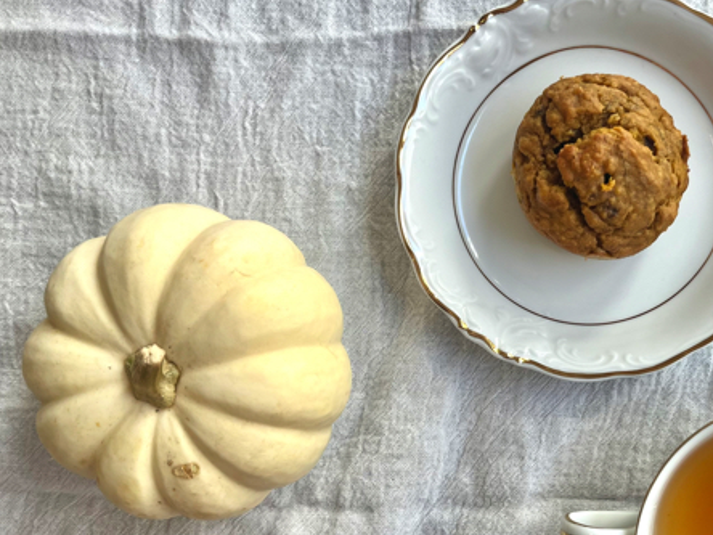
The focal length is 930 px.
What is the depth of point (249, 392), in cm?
30.2
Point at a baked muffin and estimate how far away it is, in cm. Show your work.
Pixel: (599, 166)
Opposite edges: (574, 77), (627, 256)
Span in the image = sqrt((627 - 574)^2 + (256 - 77)^2) = 187 px
Real span ≈ 6.4 cm
Distance = focal length * real span / span in the image = 930 * 6.4 / 187 = 31.8 cm
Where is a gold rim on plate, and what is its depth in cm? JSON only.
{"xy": [511, 8], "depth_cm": 34.2}
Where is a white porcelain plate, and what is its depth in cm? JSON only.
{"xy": [558, 280], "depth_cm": 35.5}
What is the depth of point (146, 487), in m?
0.312
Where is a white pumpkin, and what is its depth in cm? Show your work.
Pixel: (188, 362)
Opposite edges: (24, 365), (346, 362)
Span in the image = sqrt((346 - 24)^2 + (365 - 362)^2) = 322 px
Real span ≈ 10.7 cm
Distance = focal length * real span / span in the image = 930 * 10.7 / 322 = 30.9 cm
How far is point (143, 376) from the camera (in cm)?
30.1
